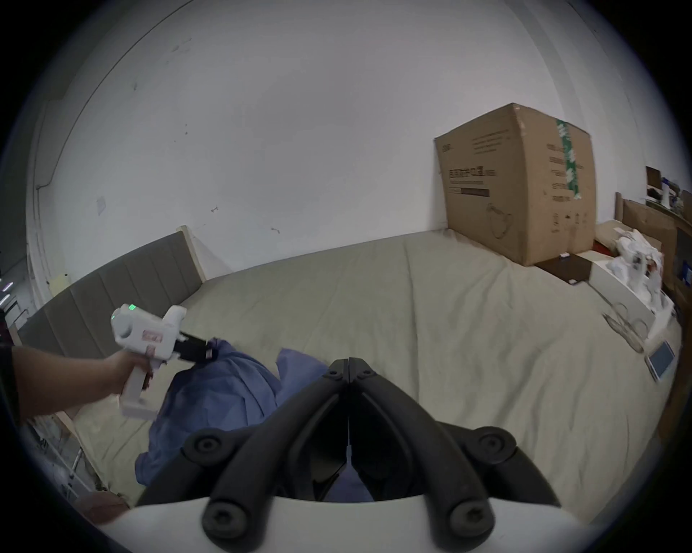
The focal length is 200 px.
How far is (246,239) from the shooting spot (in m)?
1.051

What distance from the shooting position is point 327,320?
0.463 metres

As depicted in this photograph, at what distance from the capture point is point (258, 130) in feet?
2.685

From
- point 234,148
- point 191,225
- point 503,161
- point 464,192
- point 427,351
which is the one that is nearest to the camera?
point 427,351

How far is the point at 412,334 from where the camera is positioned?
361mm

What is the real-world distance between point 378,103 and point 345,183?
472 millimetres

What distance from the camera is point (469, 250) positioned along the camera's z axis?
667mm

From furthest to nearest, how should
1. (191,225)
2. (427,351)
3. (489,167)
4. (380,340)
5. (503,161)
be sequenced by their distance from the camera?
(191,225), (489,167), (503,161), (380,340), (427,351)

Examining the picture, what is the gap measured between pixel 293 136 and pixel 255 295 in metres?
0.782

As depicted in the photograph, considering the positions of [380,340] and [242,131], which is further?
[242,131]

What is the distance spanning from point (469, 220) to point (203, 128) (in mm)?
1493

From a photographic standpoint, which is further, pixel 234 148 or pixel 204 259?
pixel 204 259

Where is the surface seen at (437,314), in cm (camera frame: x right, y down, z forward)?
(19.2, 7.9, 39.5)

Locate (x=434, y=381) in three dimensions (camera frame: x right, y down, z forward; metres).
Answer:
(0.130, 0.154, 0.257)

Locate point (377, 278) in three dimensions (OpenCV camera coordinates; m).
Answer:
(0.096, 0.006, 0.609)

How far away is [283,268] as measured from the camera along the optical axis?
925mm

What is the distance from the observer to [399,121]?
32.08 inches

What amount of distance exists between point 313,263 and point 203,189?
812 mm

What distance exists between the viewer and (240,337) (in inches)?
18.21

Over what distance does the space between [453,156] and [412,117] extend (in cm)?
31.0

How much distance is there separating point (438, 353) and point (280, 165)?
103.5 cm

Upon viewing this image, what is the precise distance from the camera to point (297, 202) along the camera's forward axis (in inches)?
38.69

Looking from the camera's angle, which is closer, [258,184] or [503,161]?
[503,161]
